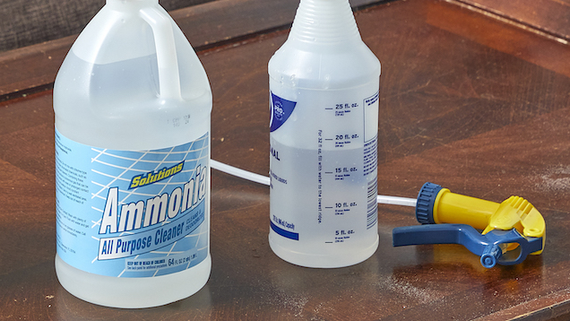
| estimated 3D distance, the blue and yellow spray nozzle seen at (471, 217) to the white plastic tube seen at (265, 180) | 0.2 m |
| the white plastic tube seen at (265, 180) z-depth | 1.5 m |
| the blue and yellow spray nozzle seen at (471, 217) z distance from camera | 1.4 m |
| length estimate for the blue and yellow spray nozzle seen at (471, 217) | 0.1 m |
